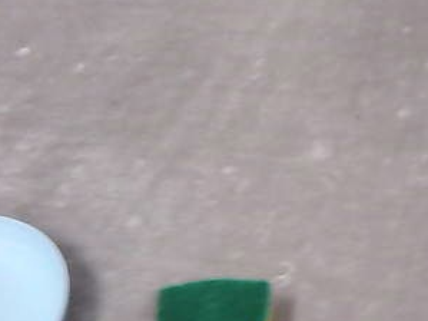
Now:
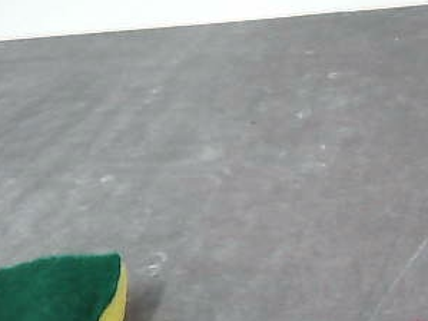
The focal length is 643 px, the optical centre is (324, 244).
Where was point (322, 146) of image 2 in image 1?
[425, 156]
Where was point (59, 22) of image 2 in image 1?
out of view
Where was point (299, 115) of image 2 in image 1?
[400, 114]
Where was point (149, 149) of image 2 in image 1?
[262, 139]
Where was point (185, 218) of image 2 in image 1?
[305, 226]
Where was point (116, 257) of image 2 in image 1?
[264, 284]
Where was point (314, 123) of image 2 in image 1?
[414, 126]
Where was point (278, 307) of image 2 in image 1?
out of view
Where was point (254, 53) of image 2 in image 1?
[350, 24]
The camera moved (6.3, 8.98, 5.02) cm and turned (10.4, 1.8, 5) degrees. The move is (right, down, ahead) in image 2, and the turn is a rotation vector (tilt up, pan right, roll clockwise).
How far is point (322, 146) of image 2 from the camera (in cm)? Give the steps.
Same point in image 1: (425, 156)
Lens distortion: small
Without the rotation = (425, 156) rotated by (-10.4, -1.8, -5) degrees = (401, 266)
Parallax in y = 266 - 146 = 120 px
Pixels from centre = 266 - 244 = 22 px
Depth = (focal length * move down - pixels from centre * move ahead) / parallax = (643 * 8.98 - 22 * 5.02) / 120 = (5774.14 - 110.44) / 120 = 5663.7 / 120 = 47.2 cm
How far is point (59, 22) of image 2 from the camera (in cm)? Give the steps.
Same point in image 1: out of view, so can't triangulate
Estimated depth ≈ 79.1 cm
